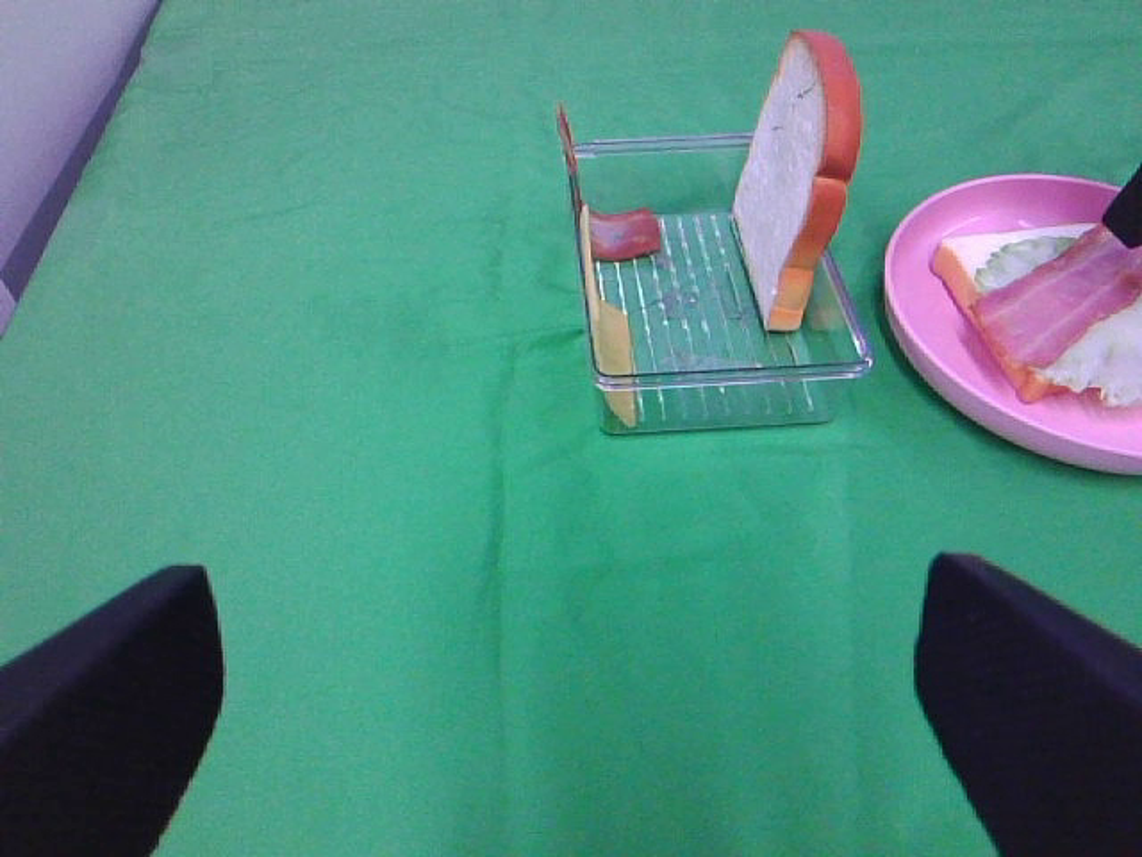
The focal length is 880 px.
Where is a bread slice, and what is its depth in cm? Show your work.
Location: (791, 195)
Edge pixels: (758, 303), (838, 40)
Span in the image = sqrt((838 - 758)^2 + (303 - 40)^2) = 275 px
Real span ≈ 13.9 cm
Distance = focal length * real span / span in the image = 880 * 13.9 / 275 = 44.5 cm
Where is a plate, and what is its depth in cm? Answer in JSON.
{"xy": [1073, 429], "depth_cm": 43.8}
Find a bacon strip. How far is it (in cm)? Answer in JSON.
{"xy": [1037, 316], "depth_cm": 45.6}
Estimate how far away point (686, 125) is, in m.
0.622
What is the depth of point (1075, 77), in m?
0.664
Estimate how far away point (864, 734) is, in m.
0.351
